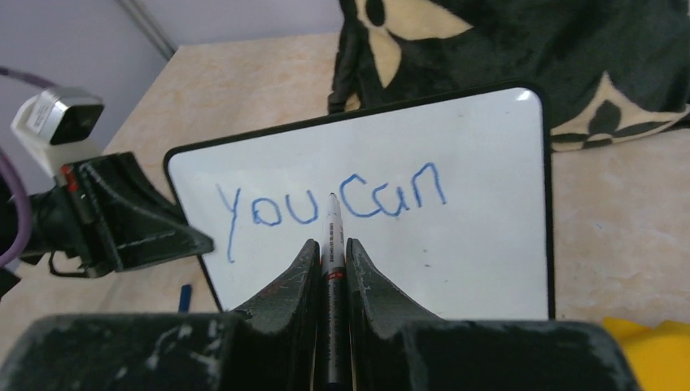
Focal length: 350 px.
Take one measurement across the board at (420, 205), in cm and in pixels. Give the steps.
Actual size: about 29.3 cm
Edge pixels: (186, 214), (550, 201)
Size in pixels = sqrt((550 - 186)^2 + (214 - 201)^2) = 364 px
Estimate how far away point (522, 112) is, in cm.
22.5
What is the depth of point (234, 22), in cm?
70.7
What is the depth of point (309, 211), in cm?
28.6
